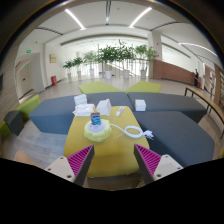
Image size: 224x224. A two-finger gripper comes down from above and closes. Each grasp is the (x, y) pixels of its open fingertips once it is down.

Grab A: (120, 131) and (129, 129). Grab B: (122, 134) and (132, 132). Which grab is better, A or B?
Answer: B

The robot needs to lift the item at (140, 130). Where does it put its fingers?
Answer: [[125, 136], [131, 132]]

